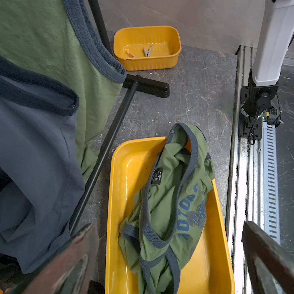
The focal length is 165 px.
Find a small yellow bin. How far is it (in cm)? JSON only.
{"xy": [147, 64], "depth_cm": 60.3}
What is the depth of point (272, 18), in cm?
30.8
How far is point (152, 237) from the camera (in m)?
0.292
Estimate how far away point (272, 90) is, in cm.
44.7
